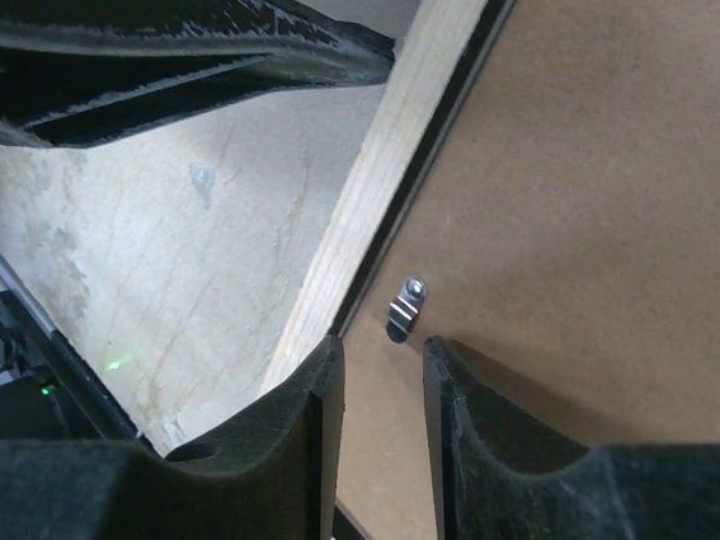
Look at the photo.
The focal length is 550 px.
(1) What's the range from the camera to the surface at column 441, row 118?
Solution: 12.9 cm.
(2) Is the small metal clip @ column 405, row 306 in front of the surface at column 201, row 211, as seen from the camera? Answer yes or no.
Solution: Yes.
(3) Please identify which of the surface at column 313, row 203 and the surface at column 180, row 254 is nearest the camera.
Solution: The surface at column 313, row 203.
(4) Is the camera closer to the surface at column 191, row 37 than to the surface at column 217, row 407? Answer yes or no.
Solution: Yes.
